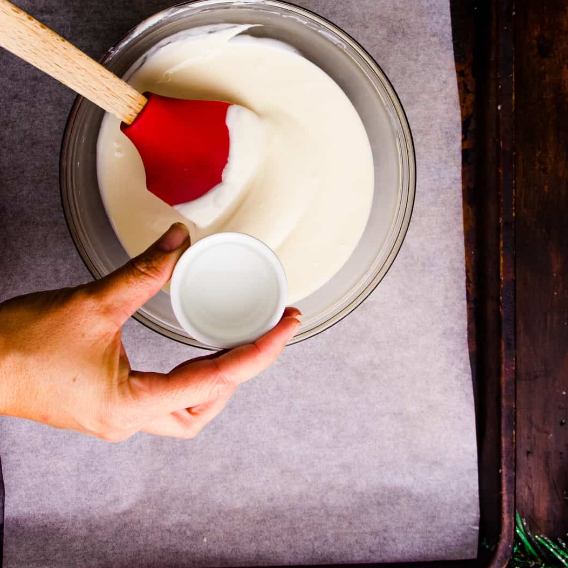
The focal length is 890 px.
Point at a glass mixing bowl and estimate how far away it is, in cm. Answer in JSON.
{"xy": [316, 52], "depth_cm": 45.9}
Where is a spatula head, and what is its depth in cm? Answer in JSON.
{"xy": [181, 146], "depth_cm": 41.8}
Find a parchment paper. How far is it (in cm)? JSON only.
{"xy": [342, 385], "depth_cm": 48.1}
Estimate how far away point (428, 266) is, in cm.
47.8
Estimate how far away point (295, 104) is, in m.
0.45
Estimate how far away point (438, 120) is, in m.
0.48
